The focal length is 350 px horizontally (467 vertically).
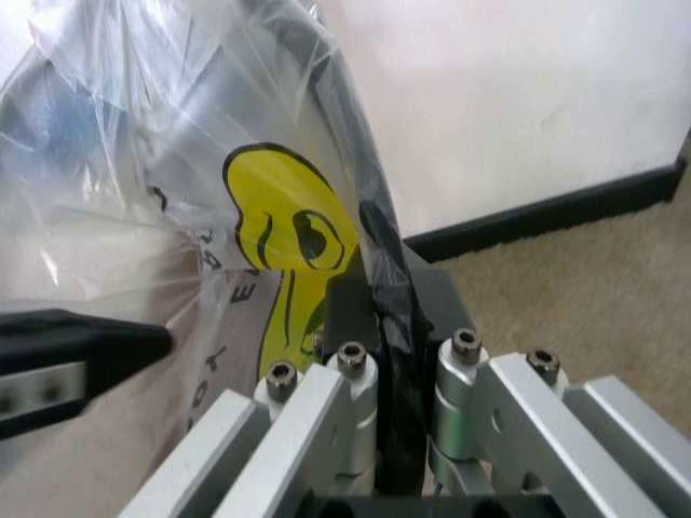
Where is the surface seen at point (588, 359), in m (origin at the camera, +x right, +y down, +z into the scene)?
(0.307, 0.088, 0.429)

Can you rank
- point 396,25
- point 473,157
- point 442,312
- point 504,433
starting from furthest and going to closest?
point 473,157, point 396,25, point 442,312, point 504,433

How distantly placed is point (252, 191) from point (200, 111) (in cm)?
2.9

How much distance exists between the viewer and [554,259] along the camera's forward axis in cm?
50.6

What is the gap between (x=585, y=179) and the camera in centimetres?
47.7

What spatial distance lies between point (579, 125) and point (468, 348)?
454 millimetres

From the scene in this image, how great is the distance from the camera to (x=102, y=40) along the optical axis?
0.139m

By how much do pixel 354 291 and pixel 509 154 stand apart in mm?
417

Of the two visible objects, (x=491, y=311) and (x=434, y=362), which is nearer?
(x=434, y=362)

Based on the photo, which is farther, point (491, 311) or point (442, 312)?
point (491, 311)

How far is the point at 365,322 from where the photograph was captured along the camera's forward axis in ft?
0.319

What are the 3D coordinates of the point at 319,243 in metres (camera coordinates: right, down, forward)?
(-0.009, -0.006, 0.135)

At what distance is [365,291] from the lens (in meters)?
0.107

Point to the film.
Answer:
[162, 130]

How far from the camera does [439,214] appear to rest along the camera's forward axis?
0.506 m

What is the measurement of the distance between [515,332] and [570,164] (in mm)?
184

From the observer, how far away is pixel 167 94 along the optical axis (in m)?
0.133

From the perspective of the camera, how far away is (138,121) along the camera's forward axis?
0.466ft
